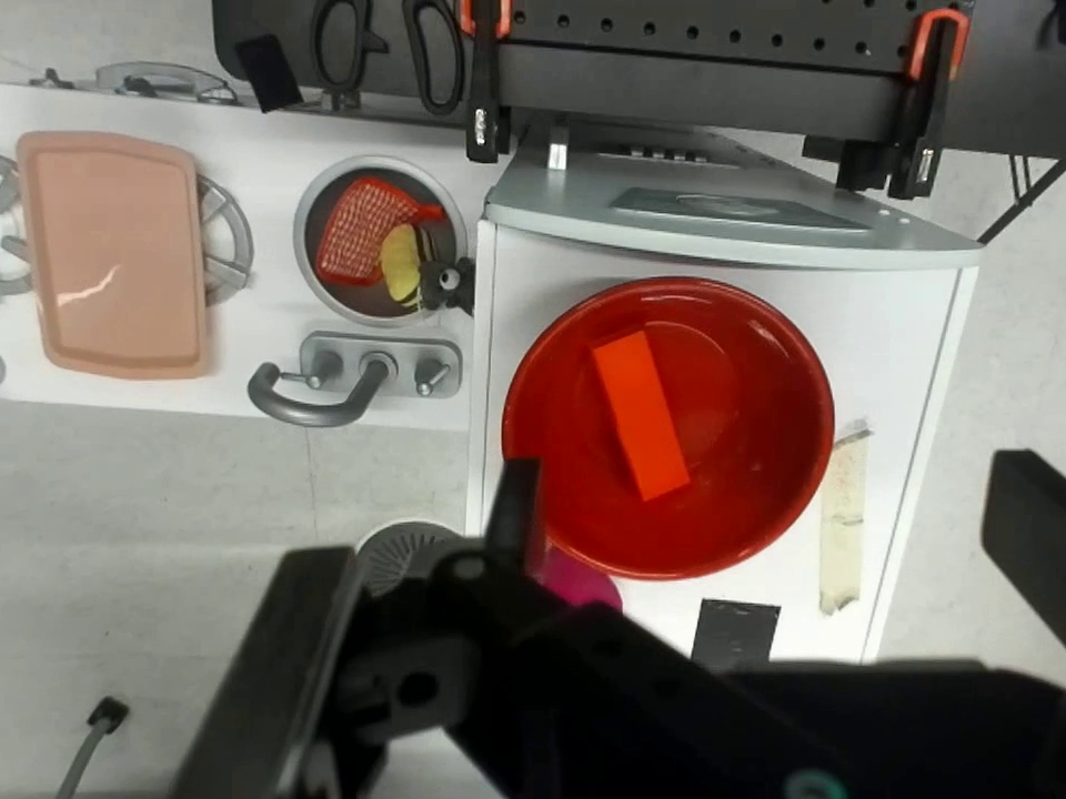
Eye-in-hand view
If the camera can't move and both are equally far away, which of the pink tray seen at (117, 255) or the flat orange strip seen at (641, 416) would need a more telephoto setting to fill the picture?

the flat orange strip

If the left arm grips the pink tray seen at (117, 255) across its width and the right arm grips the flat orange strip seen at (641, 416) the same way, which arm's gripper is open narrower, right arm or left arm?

right arm

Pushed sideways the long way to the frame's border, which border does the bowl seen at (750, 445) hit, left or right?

left

